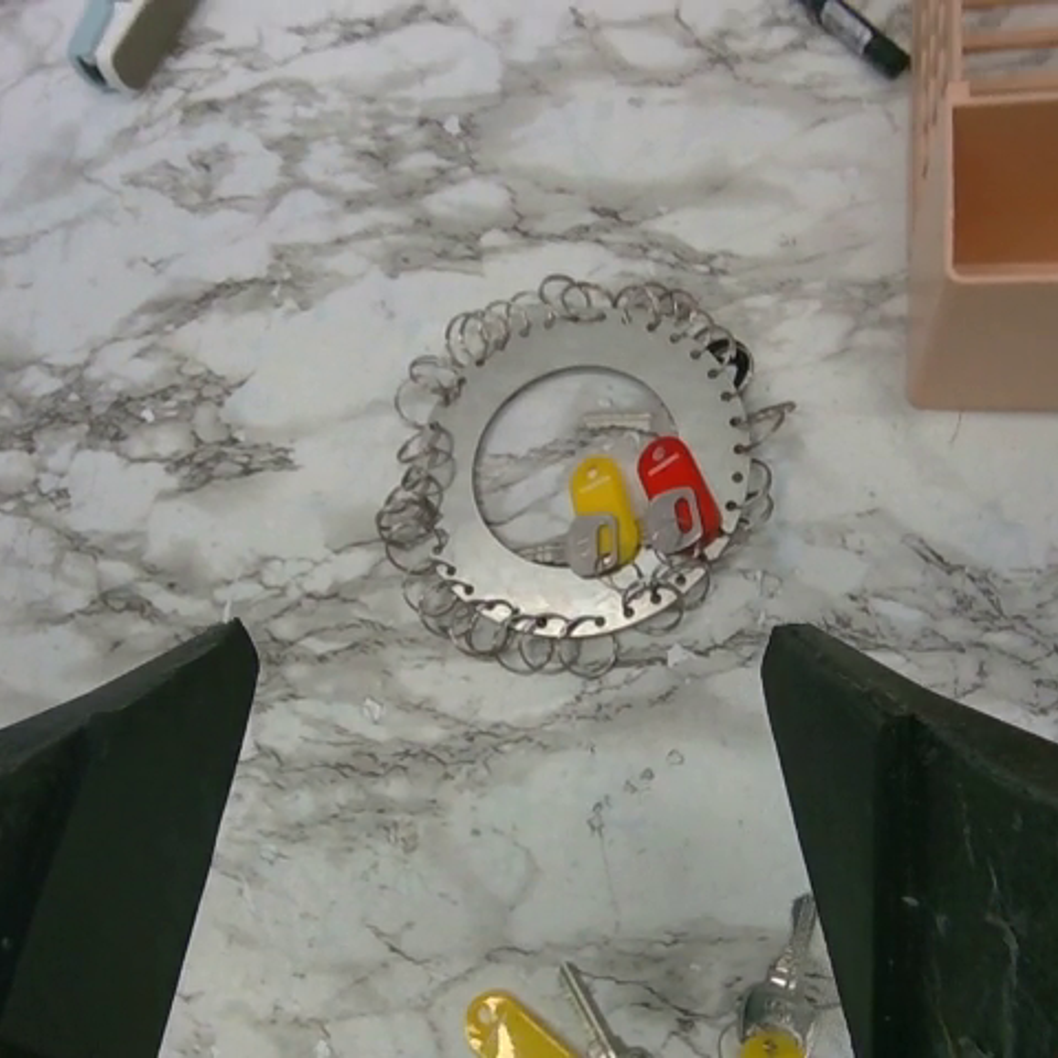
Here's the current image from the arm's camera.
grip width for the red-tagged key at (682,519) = 0.022 meters.
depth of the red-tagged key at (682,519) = 0.324 meters.
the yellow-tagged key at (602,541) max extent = 0.047 meters.
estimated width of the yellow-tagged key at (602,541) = 0.023 meters.
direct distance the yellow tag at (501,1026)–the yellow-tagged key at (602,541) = 0.177 meters.
